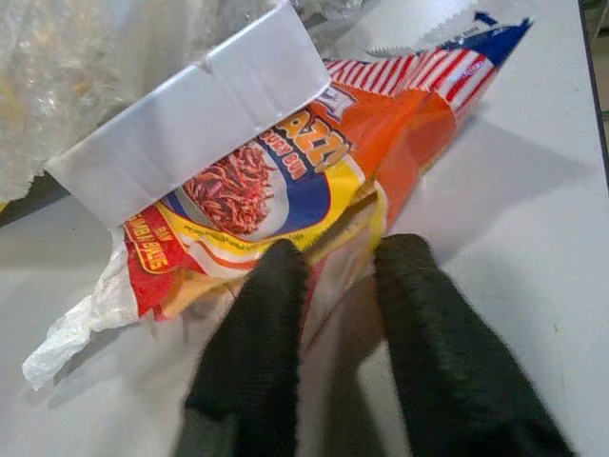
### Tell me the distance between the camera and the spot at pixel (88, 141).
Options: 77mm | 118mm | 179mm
118mm

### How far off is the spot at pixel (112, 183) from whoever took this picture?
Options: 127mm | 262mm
127mm

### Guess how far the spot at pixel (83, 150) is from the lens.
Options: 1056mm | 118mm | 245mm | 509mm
118mm

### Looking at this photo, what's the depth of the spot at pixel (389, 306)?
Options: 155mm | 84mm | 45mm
84mm

